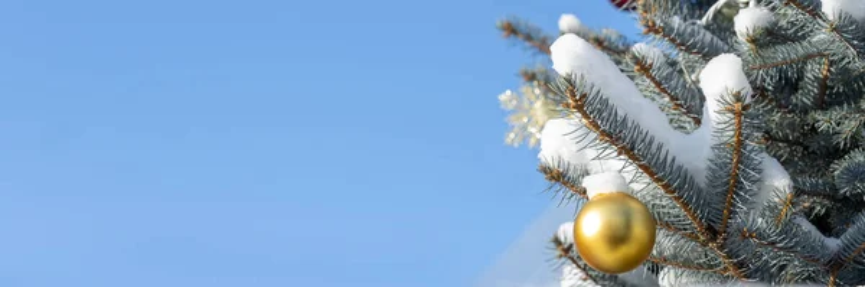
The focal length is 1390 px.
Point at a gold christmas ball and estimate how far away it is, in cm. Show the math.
Pixel: (614, 232)
Edges: (577, 214), (650, 251)
Span in the image = √((650 - 577)² + (251 - 214)²) = 82 px
Real span ≈ 6.5 cm
Depth = focal length × real span / span in the image = 1390 × 6.5 / 82 = 110.2 cm
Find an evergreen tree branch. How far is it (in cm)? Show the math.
Pixel: (642, 157)
Edges: (564, 78), (743, 277)
Span in the image = √((743 - 564)² + (277 - 78)²) = 268 px
Real span ≈ 21.4 cm
Depth = focal length × real span / span in the image = 1390 × 21.4 / 268 = 111.0 cm
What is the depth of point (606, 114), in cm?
111.0
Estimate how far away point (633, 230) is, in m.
1.092
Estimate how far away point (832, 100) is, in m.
1.446
